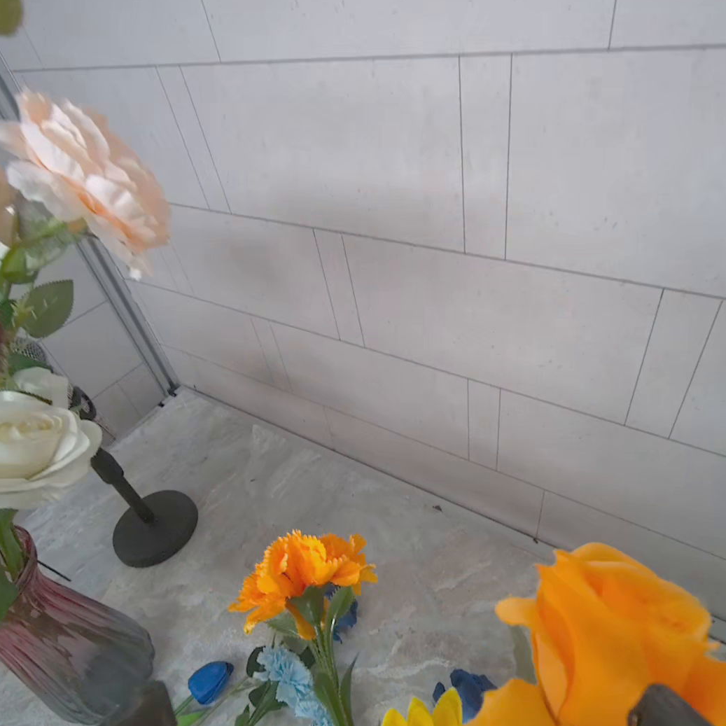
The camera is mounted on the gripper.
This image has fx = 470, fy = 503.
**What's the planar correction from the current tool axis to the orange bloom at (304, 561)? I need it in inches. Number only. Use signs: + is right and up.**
(-2, -3)

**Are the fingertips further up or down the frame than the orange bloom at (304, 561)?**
down

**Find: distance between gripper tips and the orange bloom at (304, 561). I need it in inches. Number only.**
6

